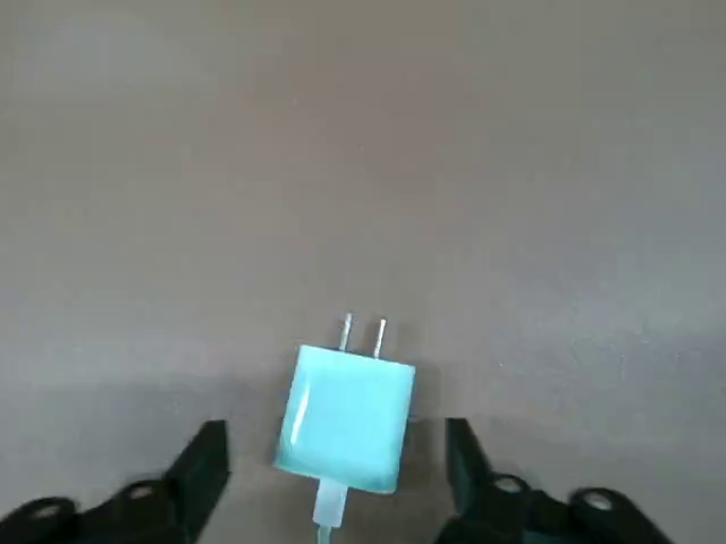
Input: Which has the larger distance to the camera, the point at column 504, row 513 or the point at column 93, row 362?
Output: point at column 93, row 362
